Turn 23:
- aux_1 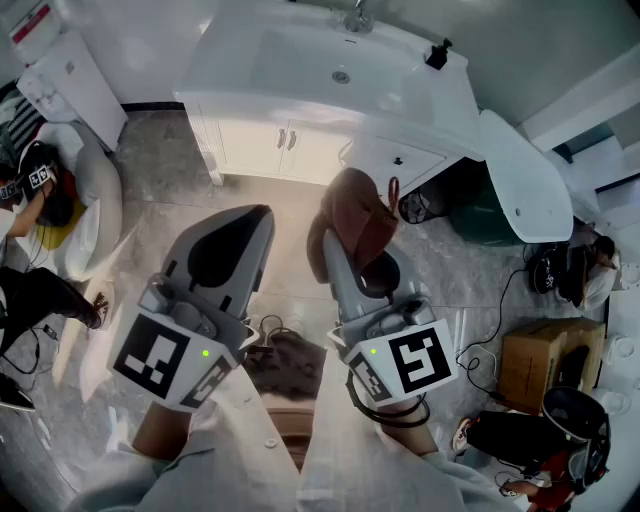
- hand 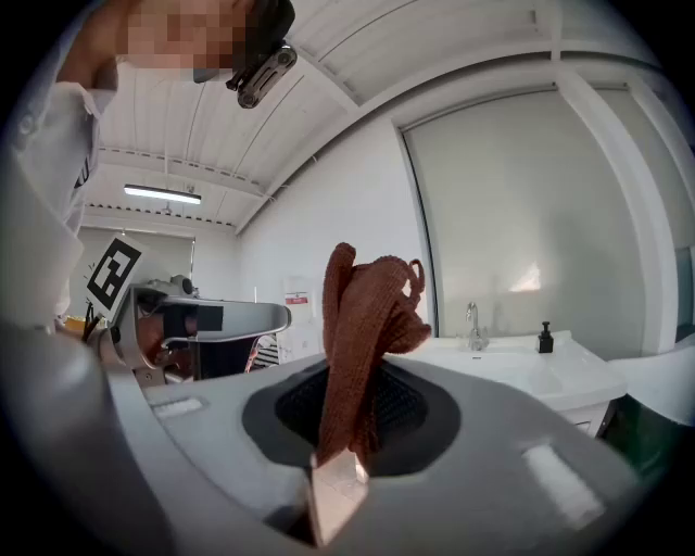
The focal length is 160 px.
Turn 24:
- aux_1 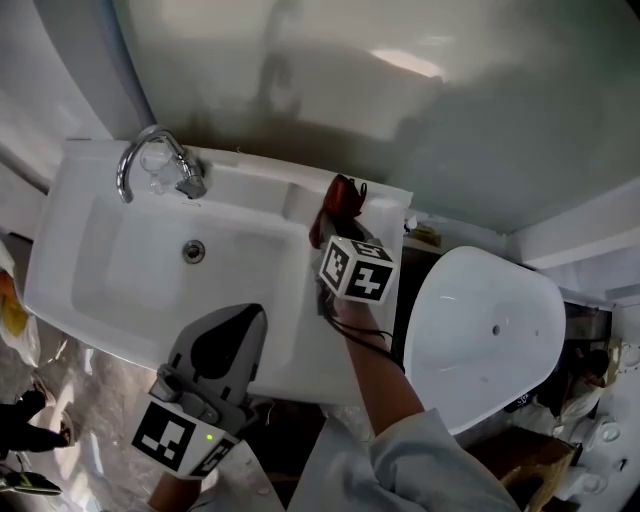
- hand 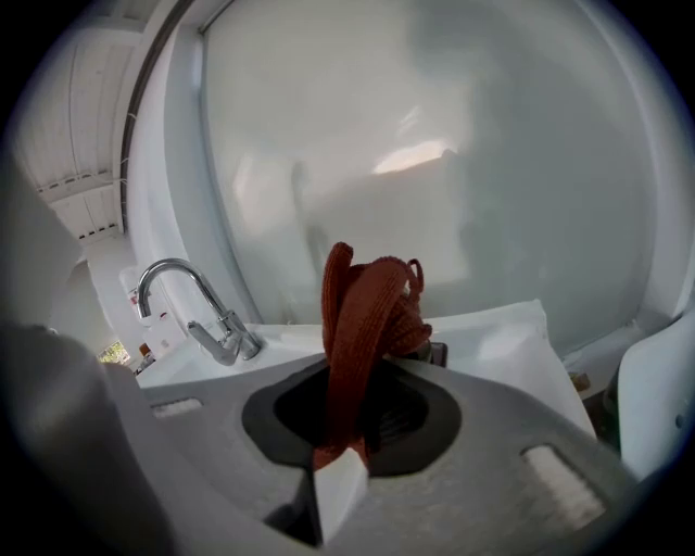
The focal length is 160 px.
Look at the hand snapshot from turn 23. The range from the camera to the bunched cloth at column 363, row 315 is 8 cm.
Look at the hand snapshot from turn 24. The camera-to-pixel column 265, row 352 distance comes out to 31 cm.
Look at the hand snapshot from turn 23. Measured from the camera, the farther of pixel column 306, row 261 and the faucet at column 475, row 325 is pixel column 306, row 261.
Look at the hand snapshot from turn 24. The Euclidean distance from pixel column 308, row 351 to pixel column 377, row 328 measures 25 cm.
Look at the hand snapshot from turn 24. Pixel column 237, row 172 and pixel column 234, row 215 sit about 15 cm from each other.
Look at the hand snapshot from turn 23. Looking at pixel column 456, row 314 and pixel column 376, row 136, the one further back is pixel column 376, row 136.
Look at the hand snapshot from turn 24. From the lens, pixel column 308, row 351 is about 28 cm away.
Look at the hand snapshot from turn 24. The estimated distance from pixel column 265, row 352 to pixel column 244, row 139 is 59 cm.
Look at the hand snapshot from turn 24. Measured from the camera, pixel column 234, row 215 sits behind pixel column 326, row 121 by 19 cm.
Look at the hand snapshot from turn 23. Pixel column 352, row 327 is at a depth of 8 cm.
